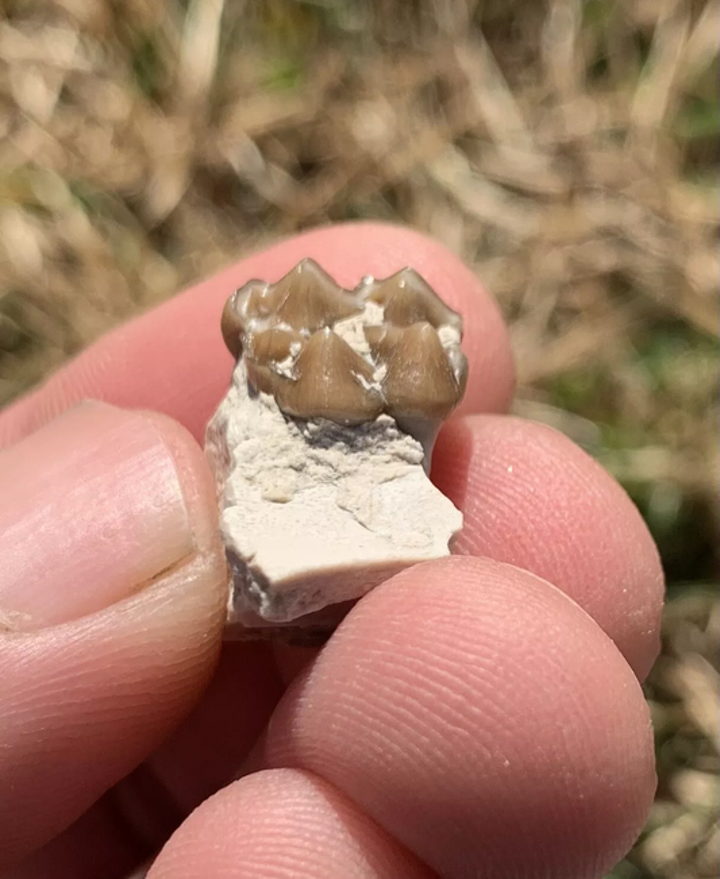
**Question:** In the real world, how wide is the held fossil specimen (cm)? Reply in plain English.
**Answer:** Around 1.3 cm, I'd say.

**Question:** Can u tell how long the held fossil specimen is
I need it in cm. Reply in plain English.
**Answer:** Best guess, 2.2 cm.

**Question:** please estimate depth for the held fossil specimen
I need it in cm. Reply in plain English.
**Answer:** Estimated at 9.2 cm.

